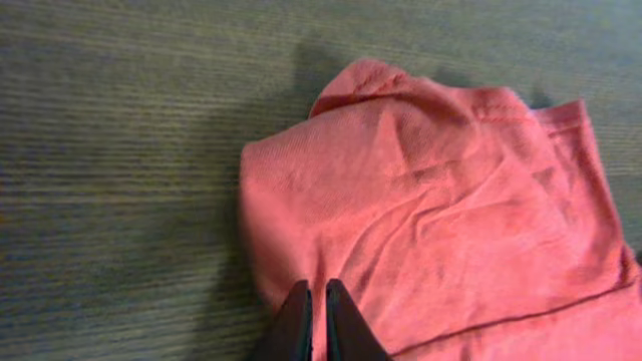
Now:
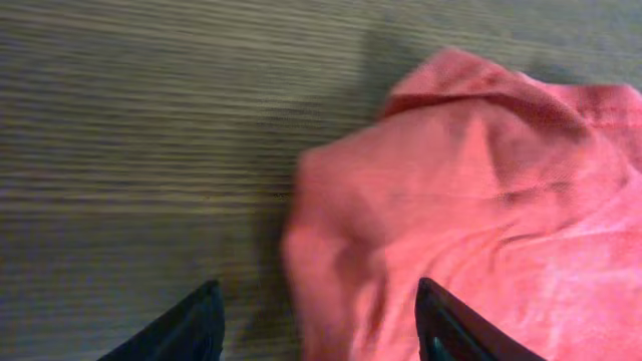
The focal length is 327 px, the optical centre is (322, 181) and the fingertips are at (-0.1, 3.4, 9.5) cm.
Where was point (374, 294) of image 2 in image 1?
[315, 268]
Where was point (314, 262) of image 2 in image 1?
[262, 239]
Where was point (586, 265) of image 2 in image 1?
[487, 232]
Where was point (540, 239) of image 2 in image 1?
[447, 210]
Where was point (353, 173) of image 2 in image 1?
[288, 160]
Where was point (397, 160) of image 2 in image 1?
[323, 148]
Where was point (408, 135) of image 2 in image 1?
[332, 128]
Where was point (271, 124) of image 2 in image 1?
[217, 123]
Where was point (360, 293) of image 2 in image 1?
[303, 267]
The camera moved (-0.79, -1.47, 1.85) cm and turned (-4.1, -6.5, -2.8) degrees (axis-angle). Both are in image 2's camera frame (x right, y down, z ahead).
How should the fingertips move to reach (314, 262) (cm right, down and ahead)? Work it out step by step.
Match in image 1: (262, 239)
Lens distortion: small
Without the rotation = (262, 239) rotated by (4.1, 6.5, 2.8) degrees = (298, 212)
Parallax in y = 212 − 262 = -50 px
Pixels from centre = 212 − 181 = 31 px
Depth = (focal length × move down − pixels from centre × move ahead) ÷ parallax = (327 × (-1.47) − 31 × 1.85) ÷ (-50) = (-480.69 − 57.35) ÷ (-50) = -538.04 ÷ (-50) = 10.8 cm
Right of the camera = (x − centre x) × depth ÷ focal length = (314 − 322) × 10.8 ÷ 327 = -0.3 cm
Down from the camera = (y − centre y) × depth ÷ focal length = (262 − 181) × 10.8 ÷ 327 = 2.7 cm
Offset = (right, down, depth) − fingertips = (-0.3, 2.7, 10.8) − (-0.1, 3.4, 9.5) = (-0.2, -0.7, 1.3) cm
Between the fingers? maybe
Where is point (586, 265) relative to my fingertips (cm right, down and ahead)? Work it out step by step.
Match in image 1: (487, 232)
Lens distortion: small
Without the rotation = (487, 232) rotated by (4.1, 6.5, 2.8) degrees = (532, 220)
Parallax in x = 532 − 586 = -54 px
Pixels from centre = 532 − 322 = 210 px
Depth = (focal length × move right − pixels from centre × move ahead) ÷ parallax = (327 × (-0.79) − 210 × 1.85) ÷ (-54) = (-258.33 − 388.5) ÷ (-54) = -646.83 ÷ (-54) = 12.0 cm
Right of the camera ≈ 9.9 cm
Down from the camera ≈ 3.1 cm
Offset = (right, down, depth) − fingertips = (9.9, 3.1, 12.0) − (-0.1, 3.4, 9.5) = (10.0, -0.3, 2.5) cm
Between the fingers? no
